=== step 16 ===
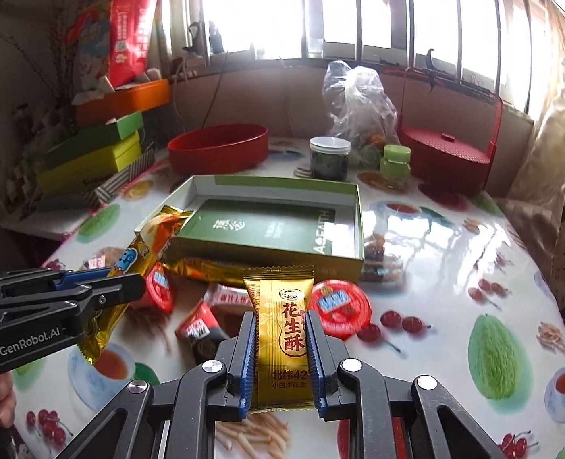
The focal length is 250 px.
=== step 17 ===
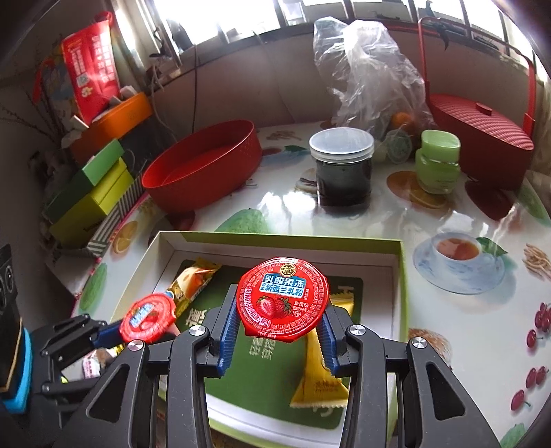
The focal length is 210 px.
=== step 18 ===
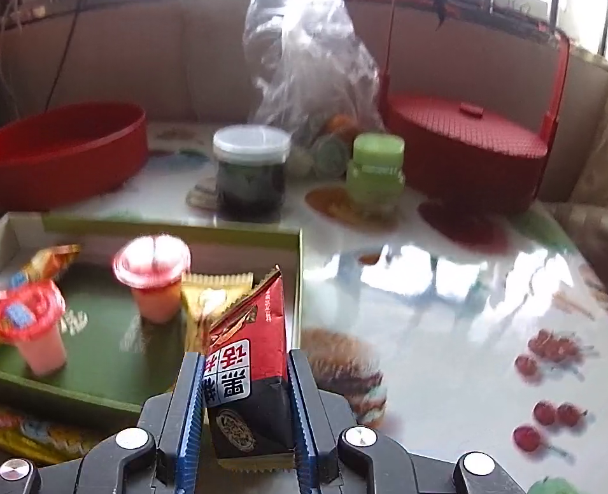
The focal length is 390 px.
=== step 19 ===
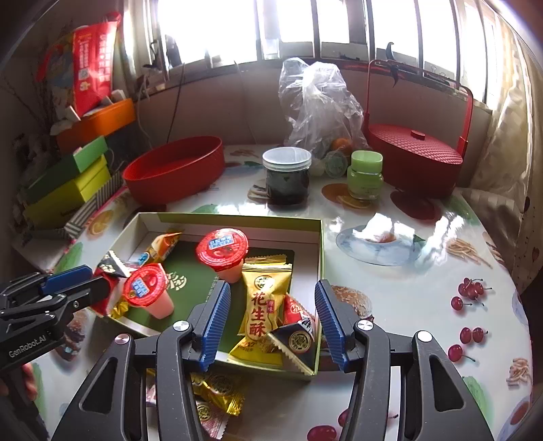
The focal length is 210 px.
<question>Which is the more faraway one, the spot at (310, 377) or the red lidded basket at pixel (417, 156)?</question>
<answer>The red lidded basket at pixel (417, 156) is the farther one.</answer>
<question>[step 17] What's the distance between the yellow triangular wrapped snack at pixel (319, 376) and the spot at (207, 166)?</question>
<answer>Around 24.9 centimeters, point to point.</answer>
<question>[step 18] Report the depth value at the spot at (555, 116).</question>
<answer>Somewhere near 40.3 centimeters.</answer>
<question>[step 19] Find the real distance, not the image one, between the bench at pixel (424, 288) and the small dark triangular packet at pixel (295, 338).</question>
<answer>Best guess: 15.5 centimeters.</answer>
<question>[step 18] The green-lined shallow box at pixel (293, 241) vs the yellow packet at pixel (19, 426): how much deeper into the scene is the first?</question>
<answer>13.5 centimeters behind.</answer>
